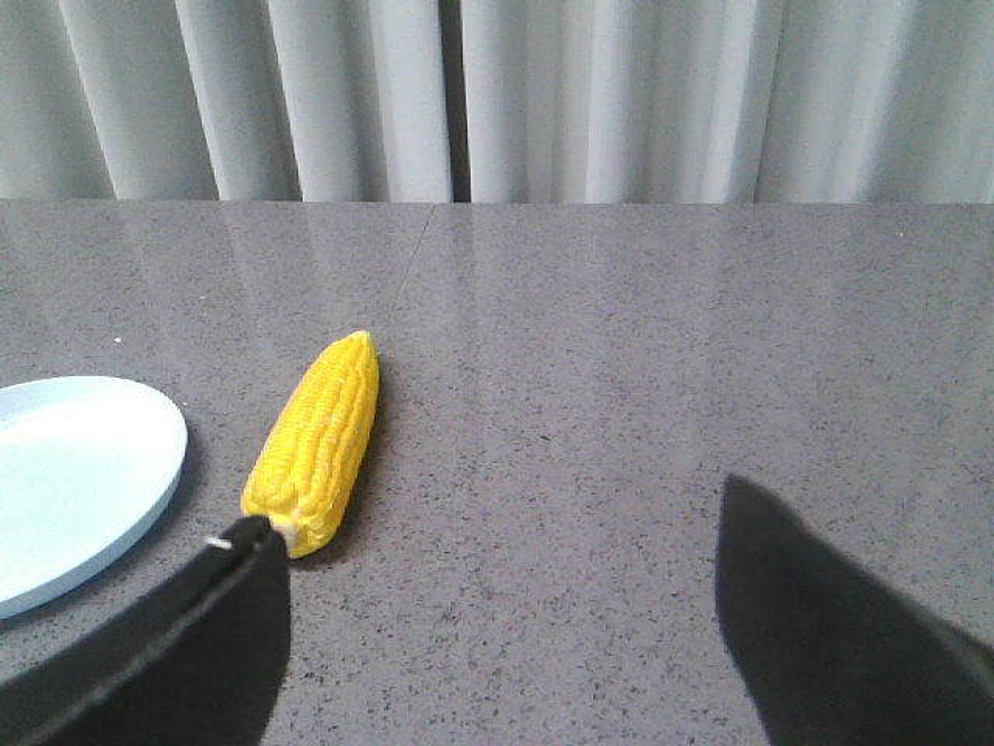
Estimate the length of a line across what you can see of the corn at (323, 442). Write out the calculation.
Real size ≈ 4.6 cm
Edges: (278, 421), (360, 459)
Apparent size = √((360 − 278)² + (459 − 421)²) = 90 px
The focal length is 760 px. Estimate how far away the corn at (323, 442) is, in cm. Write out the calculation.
Depth = focal length × real size / apparent size = 760 × 4.6 / 90 = 38.8 cm
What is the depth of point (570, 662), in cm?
32.5
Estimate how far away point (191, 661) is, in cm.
8.4
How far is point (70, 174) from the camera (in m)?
0.810
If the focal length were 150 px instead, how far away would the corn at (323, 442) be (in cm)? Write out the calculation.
Depth = focal length × real size / apparent size = 150 × 4.6 / 90 = 7.7 cm
